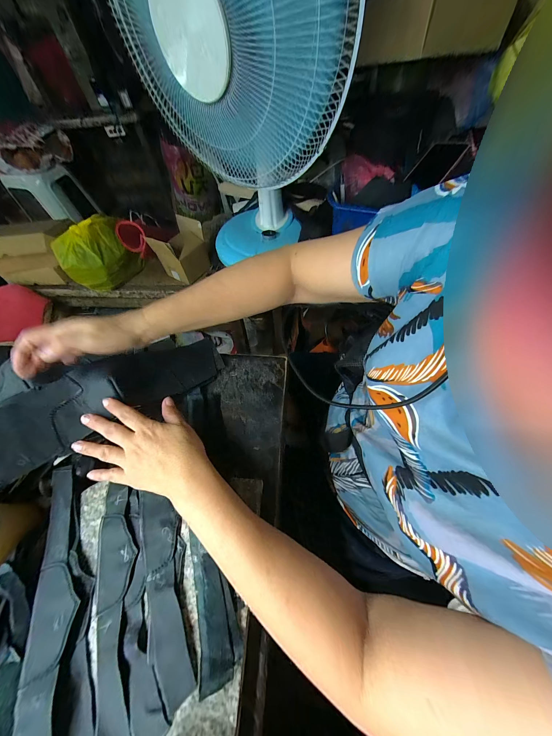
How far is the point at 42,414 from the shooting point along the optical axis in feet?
0.982

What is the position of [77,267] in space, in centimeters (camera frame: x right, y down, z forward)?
(-66.7, -33.9, 82.1)

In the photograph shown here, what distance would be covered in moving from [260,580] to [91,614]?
202 millimetres

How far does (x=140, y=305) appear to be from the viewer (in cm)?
103.5

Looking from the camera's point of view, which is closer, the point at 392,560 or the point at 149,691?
the point at 149,691

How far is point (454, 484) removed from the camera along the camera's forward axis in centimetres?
20.8

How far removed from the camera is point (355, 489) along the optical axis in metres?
0.385

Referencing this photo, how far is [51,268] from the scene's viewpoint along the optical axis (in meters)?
0.926

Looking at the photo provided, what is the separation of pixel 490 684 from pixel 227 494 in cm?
21.5

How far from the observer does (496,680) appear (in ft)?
0.451

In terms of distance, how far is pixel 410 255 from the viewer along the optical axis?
21.2 centimetres

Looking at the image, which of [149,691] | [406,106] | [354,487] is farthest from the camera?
[406,106]

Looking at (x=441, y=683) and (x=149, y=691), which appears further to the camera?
(x=149, y=691)

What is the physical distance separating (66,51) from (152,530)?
2441 millimetres

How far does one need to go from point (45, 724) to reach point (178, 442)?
0.255 m

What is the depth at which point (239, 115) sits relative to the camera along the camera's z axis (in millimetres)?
378

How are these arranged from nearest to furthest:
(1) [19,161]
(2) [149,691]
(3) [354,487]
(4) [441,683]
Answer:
(4) [441,683], (2) [149,691], (3) [354,487], (1) [19,161]

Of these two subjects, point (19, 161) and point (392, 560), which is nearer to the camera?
point (392, 560)

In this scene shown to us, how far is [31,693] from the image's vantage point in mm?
223

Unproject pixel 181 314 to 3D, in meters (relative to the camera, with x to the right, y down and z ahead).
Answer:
(-0.123, -0.071, 0.319)

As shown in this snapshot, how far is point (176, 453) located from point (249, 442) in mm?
112

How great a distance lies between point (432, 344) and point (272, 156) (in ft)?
1.373

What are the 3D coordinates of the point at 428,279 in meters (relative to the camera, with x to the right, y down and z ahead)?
(0.128, -0.074, 0.204)
